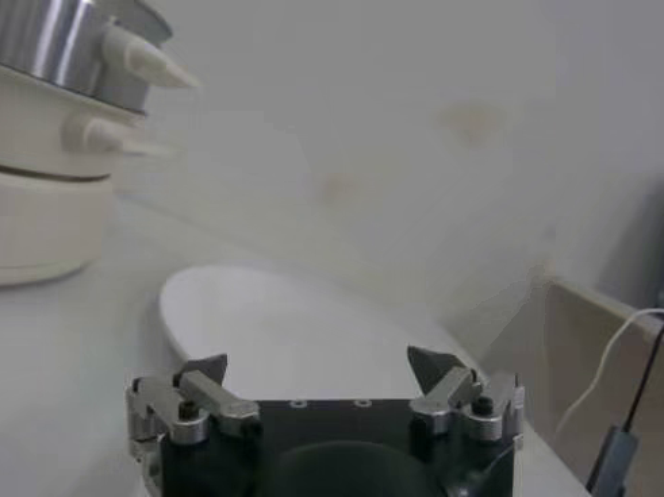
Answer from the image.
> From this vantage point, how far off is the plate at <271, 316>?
45.8 centimetres
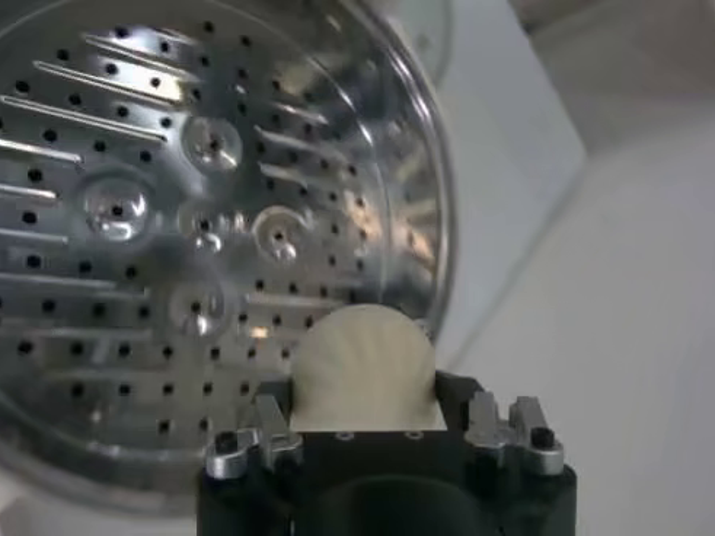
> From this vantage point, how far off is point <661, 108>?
74.8 centimetres
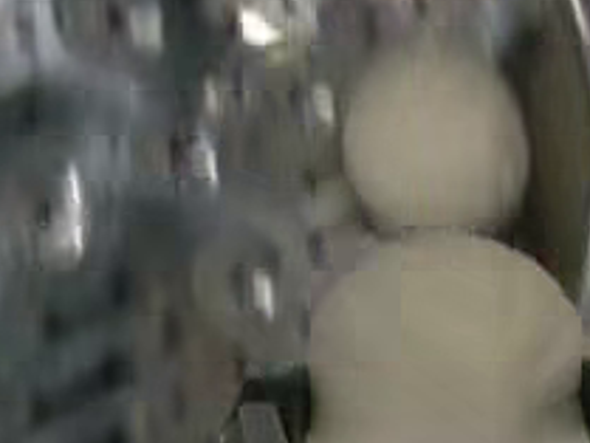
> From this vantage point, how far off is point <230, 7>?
35.9 centimetres
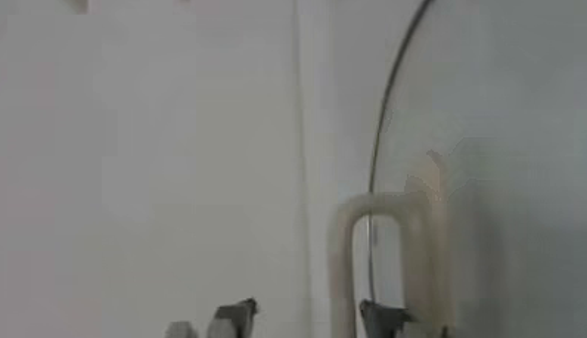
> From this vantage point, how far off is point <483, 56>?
21.0 centimetres
